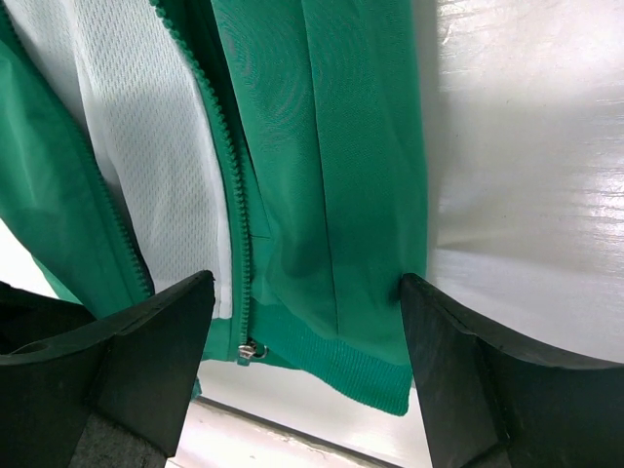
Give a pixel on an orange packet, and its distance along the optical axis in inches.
No orange packet in this image
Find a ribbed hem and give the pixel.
(341, 369)
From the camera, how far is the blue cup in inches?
No blue cup in view
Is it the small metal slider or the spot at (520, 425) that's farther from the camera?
The small metal slider
